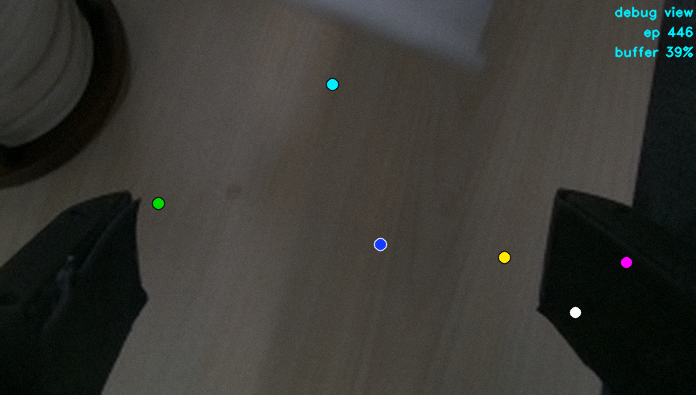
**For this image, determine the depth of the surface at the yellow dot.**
21.7 cm

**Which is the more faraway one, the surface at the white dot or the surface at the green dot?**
the surface at the green dot

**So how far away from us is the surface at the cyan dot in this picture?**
22.7 cm

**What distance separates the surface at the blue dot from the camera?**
21.3 cm

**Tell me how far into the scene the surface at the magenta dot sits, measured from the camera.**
7.2 cm

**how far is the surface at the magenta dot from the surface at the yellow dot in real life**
14.8 cm

